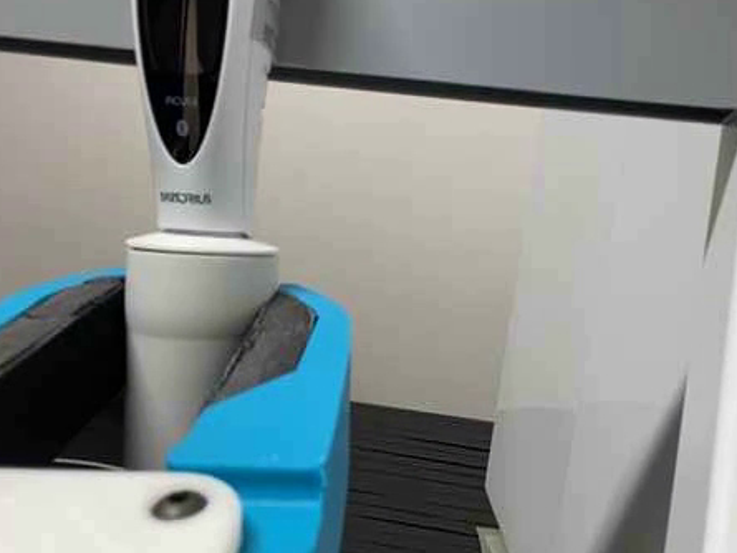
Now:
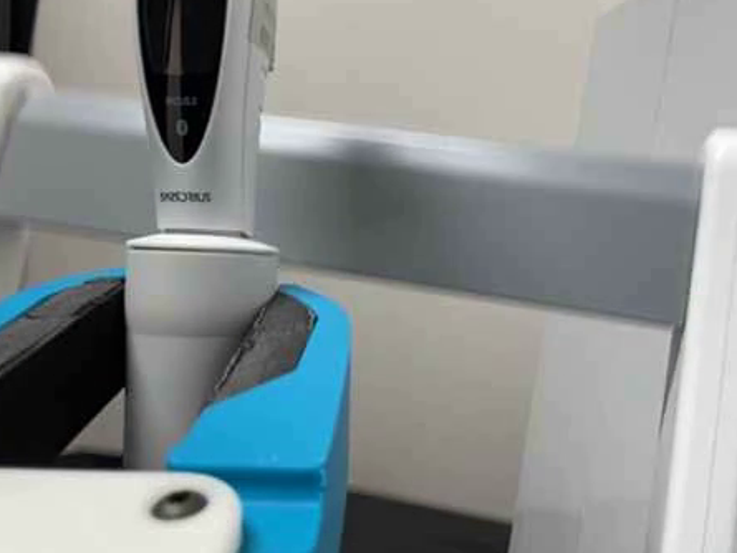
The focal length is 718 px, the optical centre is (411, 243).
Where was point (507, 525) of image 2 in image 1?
[488, 422]
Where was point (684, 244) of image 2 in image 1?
out of view
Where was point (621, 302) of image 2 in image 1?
[671, 88]
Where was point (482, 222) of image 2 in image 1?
[498, 0]
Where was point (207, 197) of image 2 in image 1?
moved
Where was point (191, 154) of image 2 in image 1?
moved
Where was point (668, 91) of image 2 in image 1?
out of view
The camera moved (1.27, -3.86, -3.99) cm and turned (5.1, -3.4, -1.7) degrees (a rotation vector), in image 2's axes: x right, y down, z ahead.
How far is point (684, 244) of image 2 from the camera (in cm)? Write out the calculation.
Same point in image 1: out of view, so can't triangulate
Depth by eye ≈ 21.7 cm
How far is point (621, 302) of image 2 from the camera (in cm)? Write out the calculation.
Same point in image 1: (671, 88)
Lens distortion: small
Without the rotation = (671, 88) rotated by (-5.1, 3.4, 1.7) degrees = (720, 159)
Shift in y = 159 - 302 = -143 px
Pixels from centre = 159 - 243 = -84 px
Depth = (focal length · move down - pixels from centre · move ahead) / shift = (718 · (-3.86) - (-84) · (-3.99)) / (-143) = (-2771.48 - 335.16) / (-143) = -3106.64 / (-143) = 21.7 cm
